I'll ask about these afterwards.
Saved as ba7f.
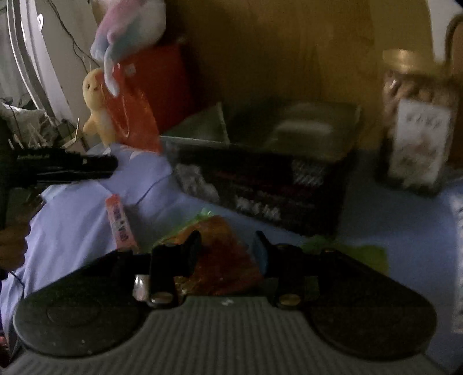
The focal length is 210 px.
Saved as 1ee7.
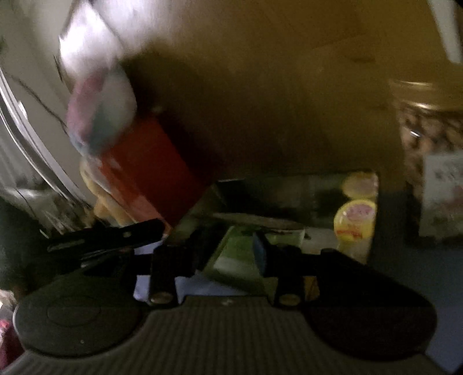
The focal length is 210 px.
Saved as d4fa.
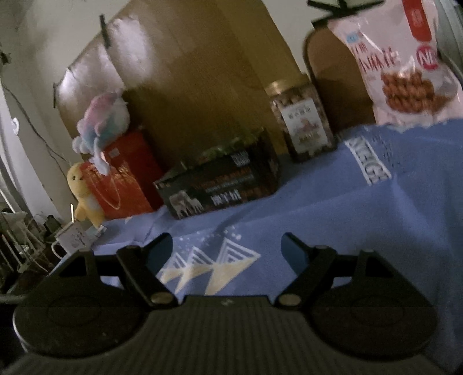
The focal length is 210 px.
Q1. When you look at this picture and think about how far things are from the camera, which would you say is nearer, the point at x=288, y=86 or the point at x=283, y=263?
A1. The point at x=283, y=263.

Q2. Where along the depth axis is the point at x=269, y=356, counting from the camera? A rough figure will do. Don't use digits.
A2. Four centimetres.

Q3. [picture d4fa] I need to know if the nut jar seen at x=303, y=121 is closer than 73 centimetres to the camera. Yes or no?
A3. Yes.

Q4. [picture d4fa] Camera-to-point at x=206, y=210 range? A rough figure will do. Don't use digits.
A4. Thirty-six centimetres.

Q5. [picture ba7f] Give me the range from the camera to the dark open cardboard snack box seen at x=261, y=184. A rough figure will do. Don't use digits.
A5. Eighteen centimetres.

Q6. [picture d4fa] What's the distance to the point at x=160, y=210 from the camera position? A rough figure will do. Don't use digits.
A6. Forty-six centimetres.

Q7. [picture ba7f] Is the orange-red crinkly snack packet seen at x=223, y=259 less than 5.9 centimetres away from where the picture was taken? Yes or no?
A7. No.

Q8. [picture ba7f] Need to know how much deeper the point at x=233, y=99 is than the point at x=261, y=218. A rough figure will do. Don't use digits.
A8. Seventeen centimetres.

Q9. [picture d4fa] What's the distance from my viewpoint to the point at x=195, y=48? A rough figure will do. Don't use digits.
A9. Forty-one centimetres.

